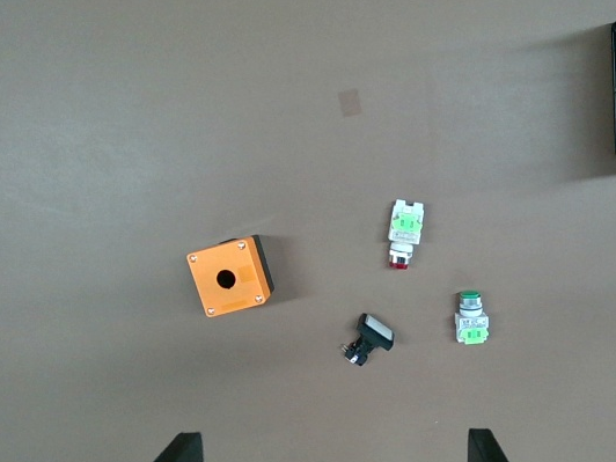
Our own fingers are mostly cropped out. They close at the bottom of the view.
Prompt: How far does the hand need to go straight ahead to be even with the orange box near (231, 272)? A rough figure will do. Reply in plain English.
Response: Looks like 35 centimetres.

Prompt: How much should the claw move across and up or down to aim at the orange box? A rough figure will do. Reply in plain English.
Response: Shift it 15 centimetres to the left and 3 centimetres up.

